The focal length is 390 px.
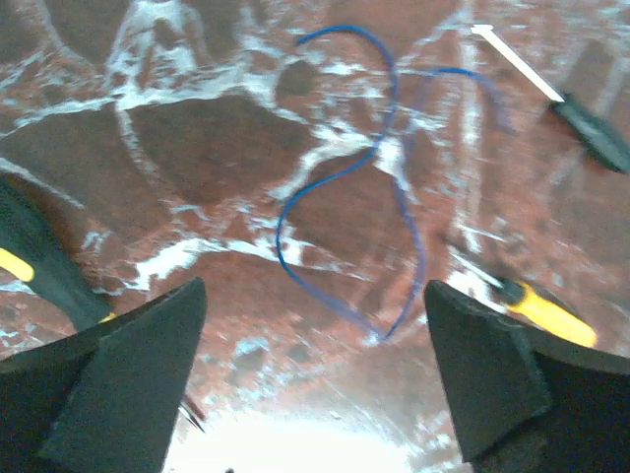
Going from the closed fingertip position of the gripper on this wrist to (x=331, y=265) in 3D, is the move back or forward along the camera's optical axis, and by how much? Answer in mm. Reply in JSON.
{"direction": "forward", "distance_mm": 66}

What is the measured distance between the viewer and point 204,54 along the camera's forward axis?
189 mm

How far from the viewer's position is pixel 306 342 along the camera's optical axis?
0.215 meters

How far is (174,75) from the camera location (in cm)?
18.6

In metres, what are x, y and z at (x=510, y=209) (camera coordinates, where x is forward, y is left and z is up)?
(0.246, -0.125, 0.018)

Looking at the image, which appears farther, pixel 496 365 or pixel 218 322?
pixel 218 322

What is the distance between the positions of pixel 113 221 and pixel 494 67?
234mm

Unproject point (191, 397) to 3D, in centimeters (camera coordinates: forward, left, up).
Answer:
(20.0, 6.5, -8.3)

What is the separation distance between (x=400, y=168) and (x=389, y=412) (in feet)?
0.482

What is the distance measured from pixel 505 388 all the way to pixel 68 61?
0.211 m

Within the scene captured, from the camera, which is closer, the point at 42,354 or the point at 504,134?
the point at 42,354

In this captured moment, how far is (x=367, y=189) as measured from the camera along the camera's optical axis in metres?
0.218

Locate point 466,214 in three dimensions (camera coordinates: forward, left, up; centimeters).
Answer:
(23.8, -9.3, 1.4)

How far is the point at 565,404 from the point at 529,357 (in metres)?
0.012

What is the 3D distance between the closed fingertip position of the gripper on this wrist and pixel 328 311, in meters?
0.073

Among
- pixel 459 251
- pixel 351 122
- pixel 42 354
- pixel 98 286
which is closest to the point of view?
pixel 42 354

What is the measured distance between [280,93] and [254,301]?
110 millimetres

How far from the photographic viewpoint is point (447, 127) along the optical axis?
9.03 inches

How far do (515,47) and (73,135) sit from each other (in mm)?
255

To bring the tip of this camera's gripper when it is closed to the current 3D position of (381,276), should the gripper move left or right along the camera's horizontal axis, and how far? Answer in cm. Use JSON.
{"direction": "right", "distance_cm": 4.4}

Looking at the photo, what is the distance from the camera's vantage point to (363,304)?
0.223m

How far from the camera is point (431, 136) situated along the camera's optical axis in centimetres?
22.7

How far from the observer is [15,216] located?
0.154 meters

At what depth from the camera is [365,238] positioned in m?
0.220

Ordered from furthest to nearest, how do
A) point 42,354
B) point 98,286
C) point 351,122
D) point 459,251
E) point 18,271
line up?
point 459,251 > point 351,122 > point 98,286 > point 18,271 > point 42,354

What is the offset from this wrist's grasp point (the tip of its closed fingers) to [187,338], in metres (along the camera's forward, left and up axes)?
(-0.020, 0.037, -0.016)

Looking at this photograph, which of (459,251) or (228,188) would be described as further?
(459,251)
